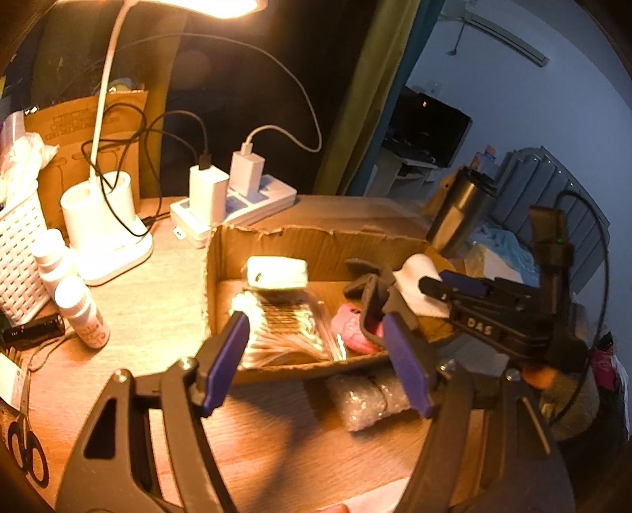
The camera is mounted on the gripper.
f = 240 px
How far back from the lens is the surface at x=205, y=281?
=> About 15.1 cm.
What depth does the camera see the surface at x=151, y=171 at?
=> About 32.2 cm.
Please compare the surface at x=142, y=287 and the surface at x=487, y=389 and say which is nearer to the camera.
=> The surface at x=487, y=389.
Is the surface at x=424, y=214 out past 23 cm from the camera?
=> Yes.
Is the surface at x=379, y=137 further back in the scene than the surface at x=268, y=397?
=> Yes.
